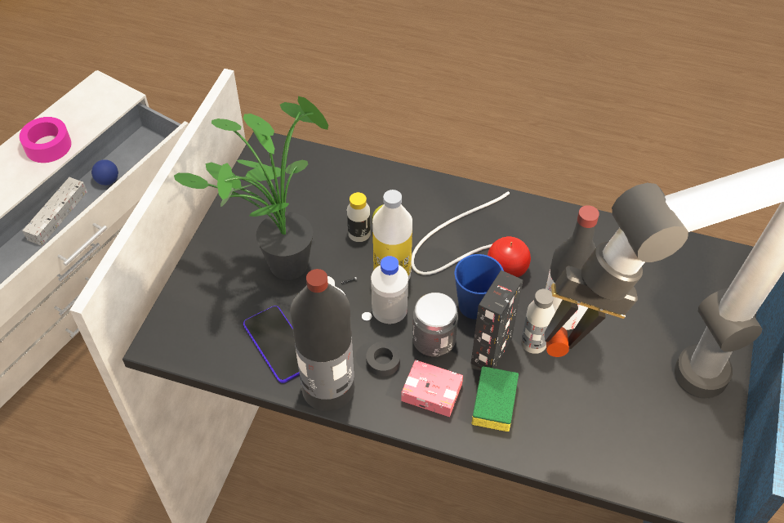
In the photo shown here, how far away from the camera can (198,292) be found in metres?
1.69

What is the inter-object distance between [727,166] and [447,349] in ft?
6.25

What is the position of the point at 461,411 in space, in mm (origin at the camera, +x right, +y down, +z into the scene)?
(113, 246, 1543)

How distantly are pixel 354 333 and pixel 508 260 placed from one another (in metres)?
0.30

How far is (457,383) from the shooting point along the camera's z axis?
154.0 cm

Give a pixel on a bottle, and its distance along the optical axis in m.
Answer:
(393, 232), 1.572 m

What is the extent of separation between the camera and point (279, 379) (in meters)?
1.57

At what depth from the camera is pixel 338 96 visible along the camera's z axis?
3332 millimetres

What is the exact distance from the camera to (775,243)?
1279 mm

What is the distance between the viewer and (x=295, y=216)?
1.68m

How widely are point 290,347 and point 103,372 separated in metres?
0.34

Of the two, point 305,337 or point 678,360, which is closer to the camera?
point 305,337

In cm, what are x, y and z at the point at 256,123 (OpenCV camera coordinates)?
(-20.5, -20.7, 141.5)

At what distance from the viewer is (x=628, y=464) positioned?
1.49 meters

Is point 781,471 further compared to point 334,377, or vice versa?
point 334,377

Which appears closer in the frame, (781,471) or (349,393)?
(781,471)

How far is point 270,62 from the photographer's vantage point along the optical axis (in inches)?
135.49

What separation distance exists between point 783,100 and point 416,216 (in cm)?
209.0
